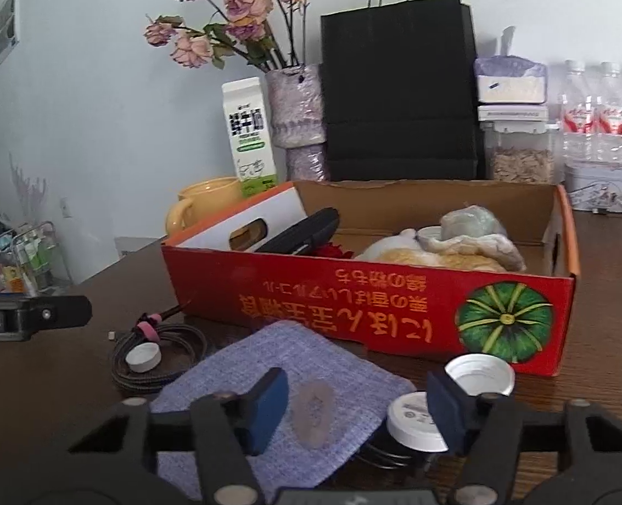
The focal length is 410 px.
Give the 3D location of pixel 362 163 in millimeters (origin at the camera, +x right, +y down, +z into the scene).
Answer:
(86, -153, 685)

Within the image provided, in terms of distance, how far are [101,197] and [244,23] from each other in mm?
1020

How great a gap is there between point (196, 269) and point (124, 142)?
3.420ft

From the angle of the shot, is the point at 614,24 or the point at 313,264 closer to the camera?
the point at 313,264

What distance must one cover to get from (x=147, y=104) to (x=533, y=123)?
0.996 meters

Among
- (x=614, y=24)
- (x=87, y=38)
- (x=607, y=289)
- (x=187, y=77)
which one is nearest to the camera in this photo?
(x=607, y=289)

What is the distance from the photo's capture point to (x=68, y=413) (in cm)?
25.9

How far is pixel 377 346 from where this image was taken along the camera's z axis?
0.274 m

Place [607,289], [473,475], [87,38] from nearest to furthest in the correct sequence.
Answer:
[473,475]
[607,289]
[87,38]

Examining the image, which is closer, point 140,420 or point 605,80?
point 140,420

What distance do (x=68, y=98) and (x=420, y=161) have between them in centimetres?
135.5

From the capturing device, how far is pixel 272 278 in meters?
0.295

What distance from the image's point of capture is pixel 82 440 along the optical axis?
0.224 ft

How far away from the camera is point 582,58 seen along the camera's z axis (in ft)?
1.679

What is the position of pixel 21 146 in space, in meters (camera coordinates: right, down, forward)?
(-1.488, -0.558, 1.642)

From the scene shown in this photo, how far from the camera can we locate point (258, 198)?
0.470m

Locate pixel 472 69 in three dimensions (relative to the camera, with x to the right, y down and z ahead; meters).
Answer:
(0.234, -0.279, 0.534)

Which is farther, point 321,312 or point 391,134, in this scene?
point 391,134

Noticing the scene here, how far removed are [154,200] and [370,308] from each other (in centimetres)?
108.5

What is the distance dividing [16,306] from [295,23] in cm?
76.8

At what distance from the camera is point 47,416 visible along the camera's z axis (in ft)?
0.843

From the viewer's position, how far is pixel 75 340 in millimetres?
372

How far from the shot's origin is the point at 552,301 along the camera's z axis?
0.647ft
